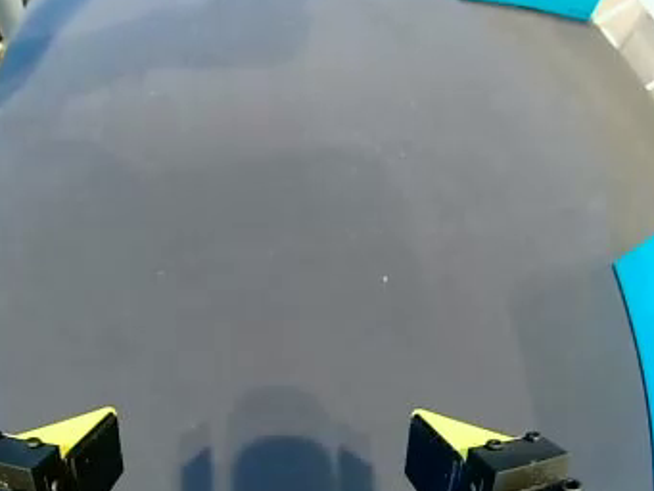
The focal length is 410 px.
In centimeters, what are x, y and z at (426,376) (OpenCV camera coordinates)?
(7.3, 9.2, 27.1)

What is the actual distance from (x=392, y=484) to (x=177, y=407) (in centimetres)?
15.8

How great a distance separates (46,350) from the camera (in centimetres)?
24.7

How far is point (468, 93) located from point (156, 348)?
38.5 cm

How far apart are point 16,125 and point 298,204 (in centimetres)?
32.9

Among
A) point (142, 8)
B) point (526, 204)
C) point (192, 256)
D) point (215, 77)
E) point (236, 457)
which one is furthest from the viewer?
point (142, 8)

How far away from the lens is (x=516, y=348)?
28.6 centimetres

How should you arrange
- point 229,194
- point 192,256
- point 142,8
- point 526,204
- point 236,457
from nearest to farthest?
point 236,457 < point 192,256 < point 229,194 < point 526,204 < point 142,8

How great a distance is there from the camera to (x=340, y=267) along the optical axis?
29.8 centimetres

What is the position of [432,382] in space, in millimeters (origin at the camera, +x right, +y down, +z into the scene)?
(78, 96, 270)

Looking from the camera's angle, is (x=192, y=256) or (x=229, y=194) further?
(x=229, y=194)

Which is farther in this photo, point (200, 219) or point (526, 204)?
point (526, 204)

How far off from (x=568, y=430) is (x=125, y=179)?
42.9 centimetres

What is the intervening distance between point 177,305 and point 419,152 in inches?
9.51

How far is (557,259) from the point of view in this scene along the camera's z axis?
1.058 feet

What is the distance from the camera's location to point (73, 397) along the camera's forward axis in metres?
0.24

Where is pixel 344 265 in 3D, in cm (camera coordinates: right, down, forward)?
(1.3, 1.5, 29.9)

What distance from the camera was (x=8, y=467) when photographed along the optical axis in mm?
52

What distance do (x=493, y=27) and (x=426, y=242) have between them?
363 millimetres

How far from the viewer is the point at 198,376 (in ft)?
0.84

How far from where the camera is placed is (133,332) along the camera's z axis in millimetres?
262

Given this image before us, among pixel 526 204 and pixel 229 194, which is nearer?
pixel 229 194

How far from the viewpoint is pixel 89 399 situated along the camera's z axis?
0.778 ft
